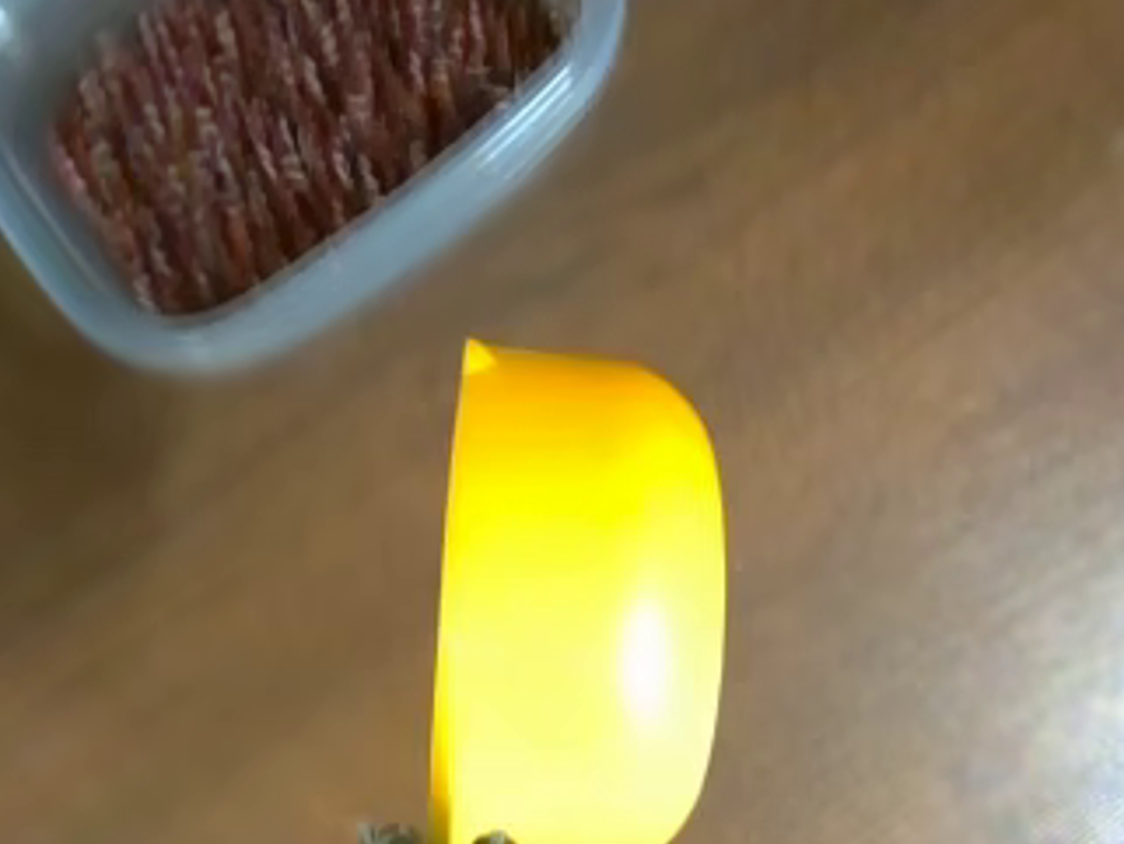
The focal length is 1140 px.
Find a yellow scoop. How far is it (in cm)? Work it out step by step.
Position in the image: (583, 600)
Opposite edges: (444, 605), (723, 620)
Apparent size = sqrt((723 - 444)^2 + (620 - 605)^2) = 279 px
True size: about 2.8 cm
Depth = focal length * true size / apparent size = 1140 * 2.8 / 279 = 11.4 cm
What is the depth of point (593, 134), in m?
0.334
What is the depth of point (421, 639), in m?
0.328
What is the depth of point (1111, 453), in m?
0.310
